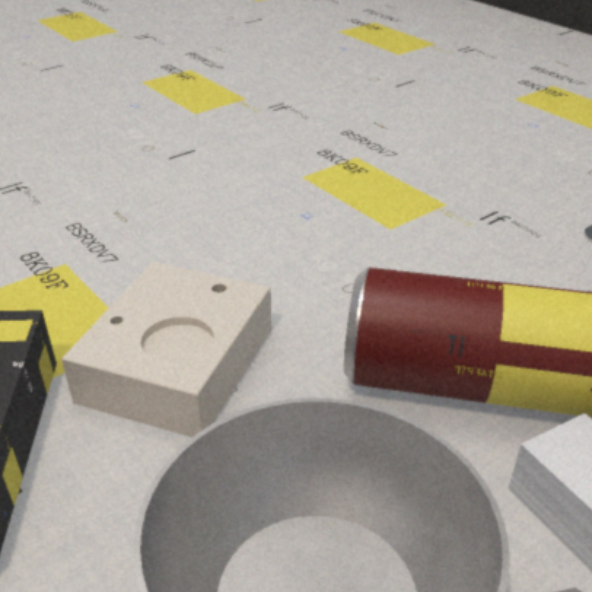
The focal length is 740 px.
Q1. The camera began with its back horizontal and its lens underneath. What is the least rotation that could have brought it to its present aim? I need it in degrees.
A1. 54°

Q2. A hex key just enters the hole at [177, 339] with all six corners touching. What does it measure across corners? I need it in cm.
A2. 3.2cm

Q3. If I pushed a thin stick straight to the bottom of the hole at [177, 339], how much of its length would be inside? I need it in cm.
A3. 0.5cm

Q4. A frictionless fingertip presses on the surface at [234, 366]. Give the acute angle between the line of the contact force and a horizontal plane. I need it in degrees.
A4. 0°

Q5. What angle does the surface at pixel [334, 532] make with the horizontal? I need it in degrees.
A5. 0°

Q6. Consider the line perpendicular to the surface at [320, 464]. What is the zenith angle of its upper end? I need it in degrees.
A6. 57°

